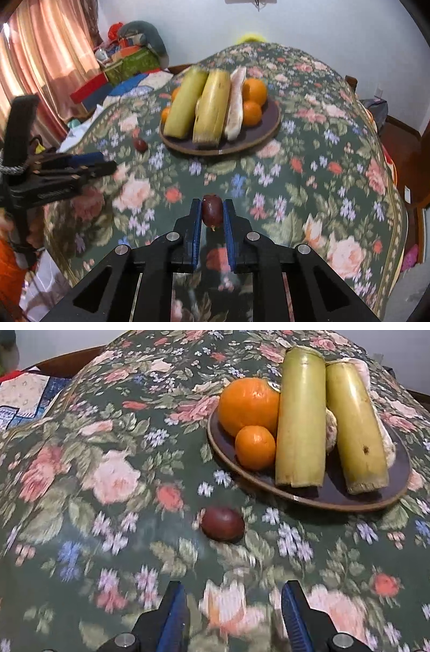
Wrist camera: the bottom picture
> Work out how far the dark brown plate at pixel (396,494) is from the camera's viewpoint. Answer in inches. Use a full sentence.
The dark brown plate at pixel (396,494) appears at a camera distance of 7.5 in.
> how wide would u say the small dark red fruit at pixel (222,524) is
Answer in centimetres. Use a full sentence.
The span of the small dark red fruit at pixel (222,524) from edge to edge is 2.9 cm.
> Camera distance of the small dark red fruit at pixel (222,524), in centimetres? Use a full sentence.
The depth of the small dark red fruit at pixel (222,524) is 16.9 cm.
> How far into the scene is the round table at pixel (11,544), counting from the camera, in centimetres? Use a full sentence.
The range from the camera to the round table at pixel (11,544) is 14.3 cm.
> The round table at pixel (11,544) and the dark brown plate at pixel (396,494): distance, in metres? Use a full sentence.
The 3D distance between the round table at pixel (11,544) and the dark brown plate at pixel (396,494) comes to 0.288 m.
